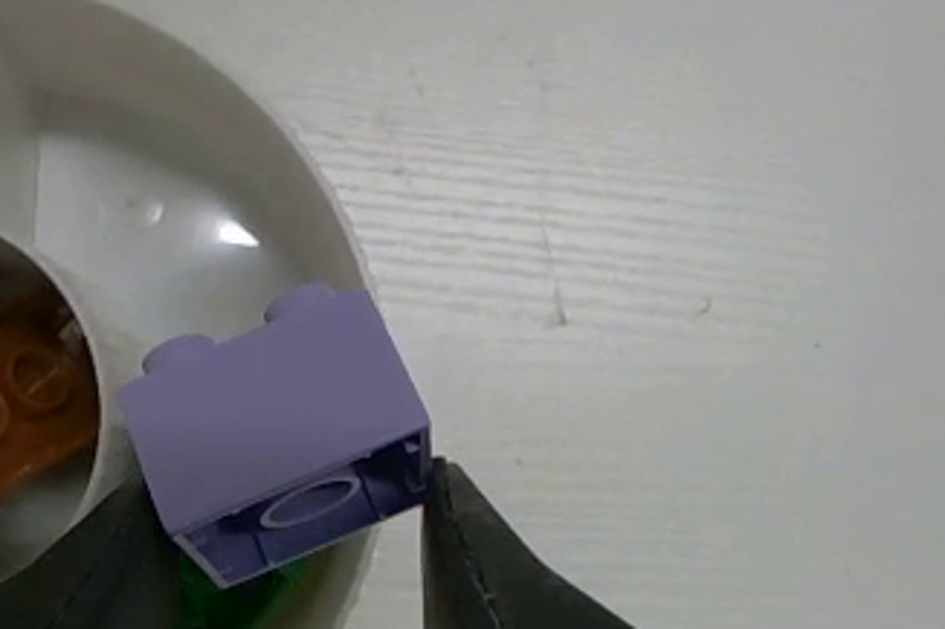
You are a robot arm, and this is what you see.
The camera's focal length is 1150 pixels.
Query: Of left or right, which half of the picture contains the square lilac brick at pixel (273, 436)?
Result: Left.
Query: Which of the green lego at pixel (224, 618) or the square lilac brick at pixel (273, 436) would a wiper moving downward from the image's top border reach sooner?
Result: The square lilac brick.
